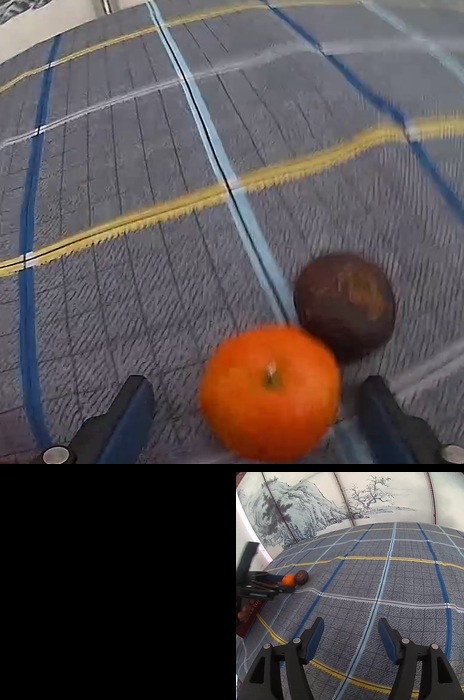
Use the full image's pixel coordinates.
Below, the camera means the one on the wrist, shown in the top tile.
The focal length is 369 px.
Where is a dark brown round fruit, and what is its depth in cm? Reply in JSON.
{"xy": [345, 306], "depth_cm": 11.1}
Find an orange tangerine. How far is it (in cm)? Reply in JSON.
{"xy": [272, 393], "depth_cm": 9.2}
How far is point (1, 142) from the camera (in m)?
0.197
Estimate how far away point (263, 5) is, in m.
0.273
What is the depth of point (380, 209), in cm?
15.5
